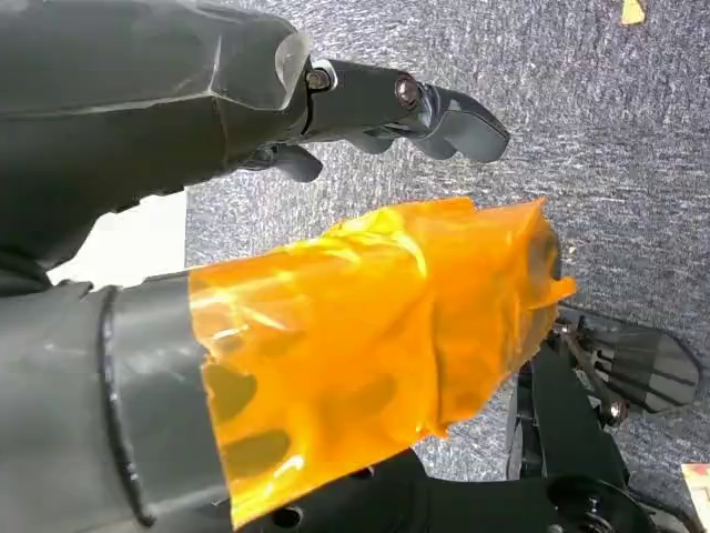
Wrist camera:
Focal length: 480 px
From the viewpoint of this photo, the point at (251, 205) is 977 mm away.
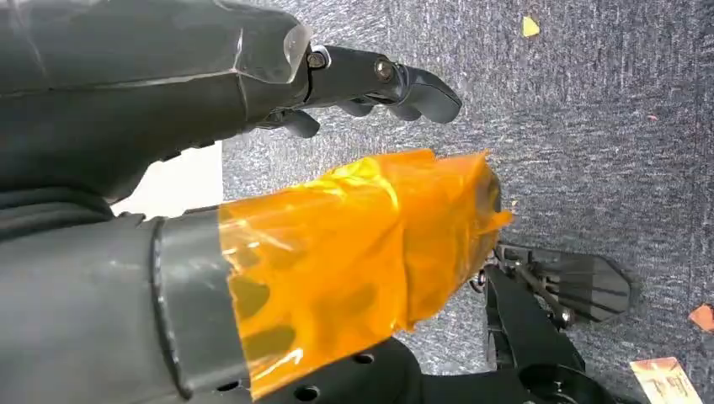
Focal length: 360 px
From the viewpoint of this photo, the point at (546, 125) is 505 mm away.
